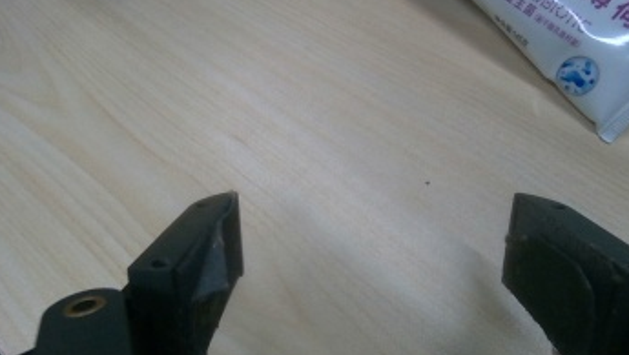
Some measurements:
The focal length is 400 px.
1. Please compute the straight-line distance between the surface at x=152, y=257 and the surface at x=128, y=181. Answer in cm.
8.9 centimeters.
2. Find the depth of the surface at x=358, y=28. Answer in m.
0.164 meters.
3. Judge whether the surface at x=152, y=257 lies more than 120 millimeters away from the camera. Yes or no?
No.
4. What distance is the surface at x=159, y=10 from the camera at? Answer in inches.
7.2 inches.
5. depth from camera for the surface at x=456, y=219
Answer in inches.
4.9 inches.
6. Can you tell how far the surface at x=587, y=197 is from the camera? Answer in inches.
4.8 inches.
